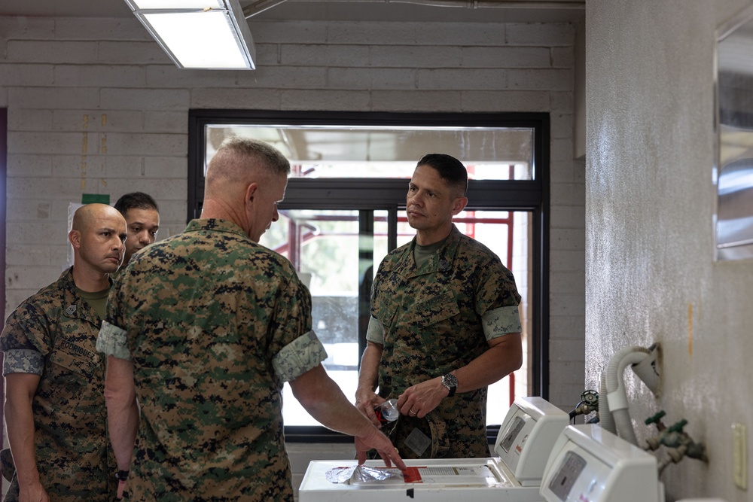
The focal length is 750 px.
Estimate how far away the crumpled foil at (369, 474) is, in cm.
195.7
